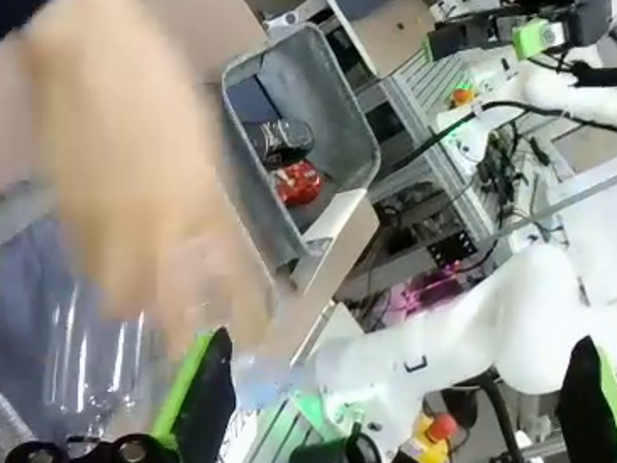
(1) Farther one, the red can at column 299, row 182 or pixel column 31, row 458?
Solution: The red can at column 299, row 182
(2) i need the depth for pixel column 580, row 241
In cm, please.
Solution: 139.4 cm
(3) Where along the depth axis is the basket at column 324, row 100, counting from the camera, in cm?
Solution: 71.7 cm
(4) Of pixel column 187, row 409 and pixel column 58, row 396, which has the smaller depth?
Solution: Pixel column 187, row 409
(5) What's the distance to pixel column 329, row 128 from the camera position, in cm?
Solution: 73.1 cm
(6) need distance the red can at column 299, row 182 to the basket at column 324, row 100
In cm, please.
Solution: 10.5 cm
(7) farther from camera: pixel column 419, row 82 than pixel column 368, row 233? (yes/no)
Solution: Yes
